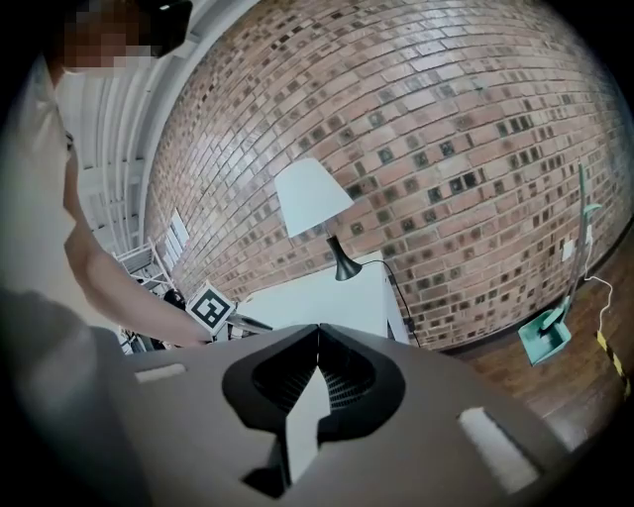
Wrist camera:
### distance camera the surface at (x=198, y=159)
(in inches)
I'd estimate 27 inches.

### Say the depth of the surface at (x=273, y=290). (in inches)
Estimated at 29 inches.

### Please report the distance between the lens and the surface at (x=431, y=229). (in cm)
Somewhere near 44 centimetres.

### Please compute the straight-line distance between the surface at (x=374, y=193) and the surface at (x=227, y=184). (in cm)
Just about 71 centimetres.

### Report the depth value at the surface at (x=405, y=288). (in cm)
55 centimetres or so.

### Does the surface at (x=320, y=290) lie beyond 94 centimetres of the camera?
No

